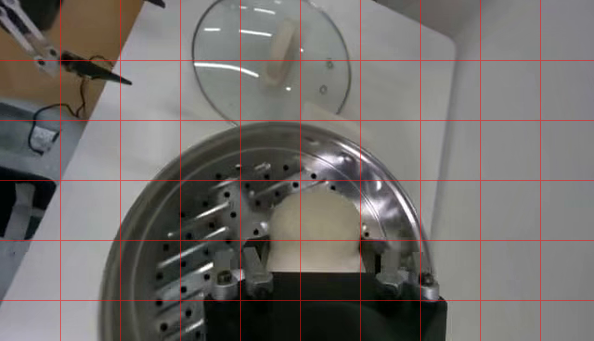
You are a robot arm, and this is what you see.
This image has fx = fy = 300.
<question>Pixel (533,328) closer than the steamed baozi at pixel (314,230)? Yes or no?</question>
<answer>no</answer>
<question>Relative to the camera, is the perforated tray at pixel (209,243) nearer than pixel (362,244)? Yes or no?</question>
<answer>no</answer>
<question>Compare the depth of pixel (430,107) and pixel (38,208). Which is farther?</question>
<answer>pixel (38,208)</answer>
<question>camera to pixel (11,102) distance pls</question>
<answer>about 87.0 centimetres</answer>
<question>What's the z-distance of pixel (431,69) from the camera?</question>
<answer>about 62.6 centimetres</answer>
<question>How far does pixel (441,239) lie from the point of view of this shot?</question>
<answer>about 53.8 centimetres</answer>
